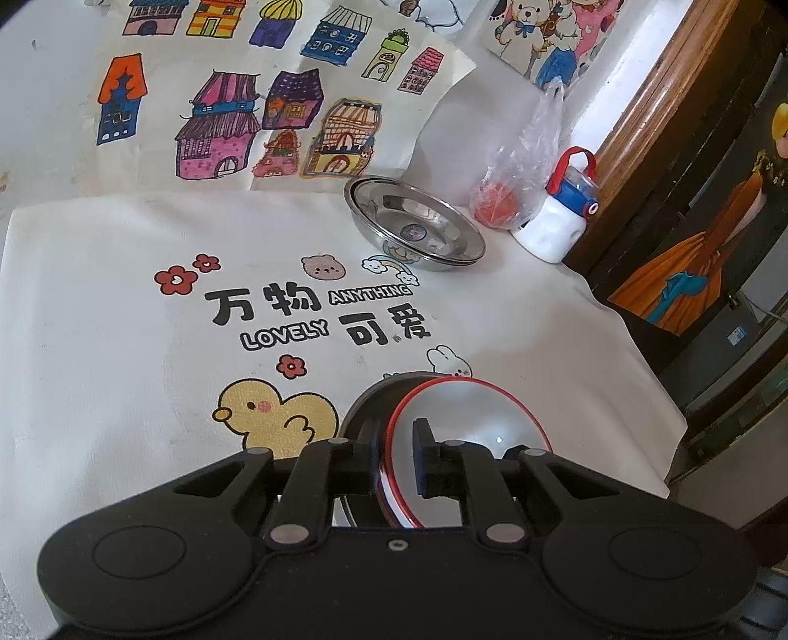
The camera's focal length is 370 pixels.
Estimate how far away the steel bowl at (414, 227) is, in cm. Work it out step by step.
Physical span: about 15.8 cm
Edges: (344, 192), (478, 259)
Apparent span = sqrt((478 - 344)^2 + (259 - 192)^2) = 150 px
Distance from the camera = focal length * physical span / apparent span = 370 * 15.8 / 150 = 39.0 cm
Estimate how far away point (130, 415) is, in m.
0.156
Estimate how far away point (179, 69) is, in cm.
20.0
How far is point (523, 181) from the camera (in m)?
0.475
